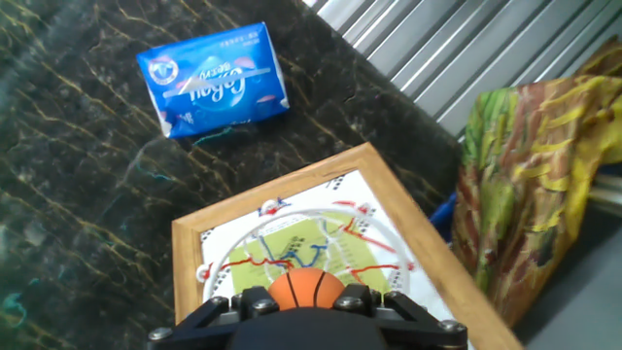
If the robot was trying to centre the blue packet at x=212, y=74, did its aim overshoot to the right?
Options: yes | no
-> yes
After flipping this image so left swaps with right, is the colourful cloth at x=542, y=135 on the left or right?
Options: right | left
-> left
